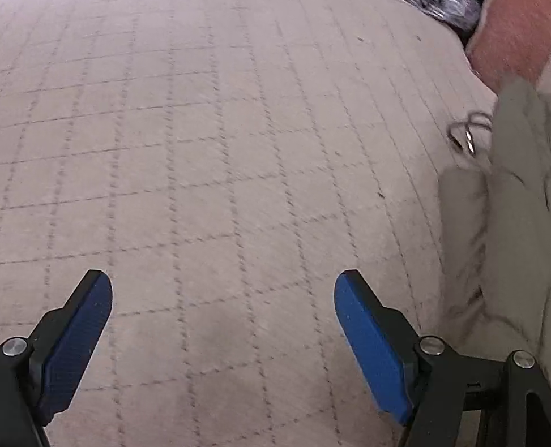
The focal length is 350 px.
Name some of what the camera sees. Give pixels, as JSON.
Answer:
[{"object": "metal ring", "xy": [470, 134]}]

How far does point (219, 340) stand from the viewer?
171 mm

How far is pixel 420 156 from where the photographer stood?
0.897ft

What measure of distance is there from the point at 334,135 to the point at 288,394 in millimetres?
183

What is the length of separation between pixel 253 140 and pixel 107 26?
189 millimetres

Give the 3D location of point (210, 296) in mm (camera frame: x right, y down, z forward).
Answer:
(-33, 39, 180)

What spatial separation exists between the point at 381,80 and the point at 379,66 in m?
0.02

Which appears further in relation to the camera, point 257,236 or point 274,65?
point 274,65

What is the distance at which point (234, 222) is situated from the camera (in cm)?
20.4

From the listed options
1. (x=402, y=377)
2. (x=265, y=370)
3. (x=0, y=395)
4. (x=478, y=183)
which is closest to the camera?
(x=0, y=395)

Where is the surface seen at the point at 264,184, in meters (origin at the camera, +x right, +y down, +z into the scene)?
(-0.007, -0.025, 0.221)

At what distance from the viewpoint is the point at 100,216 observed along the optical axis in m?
0.18

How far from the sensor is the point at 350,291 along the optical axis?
106 mm

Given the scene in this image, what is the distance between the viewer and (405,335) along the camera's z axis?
3.26 inches

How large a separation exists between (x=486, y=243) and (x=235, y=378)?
6.89 inches

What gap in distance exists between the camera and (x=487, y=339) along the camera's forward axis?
163mm

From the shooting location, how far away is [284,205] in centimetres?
21.8

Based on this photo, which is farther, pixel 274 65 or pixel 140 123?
pixel 274 65
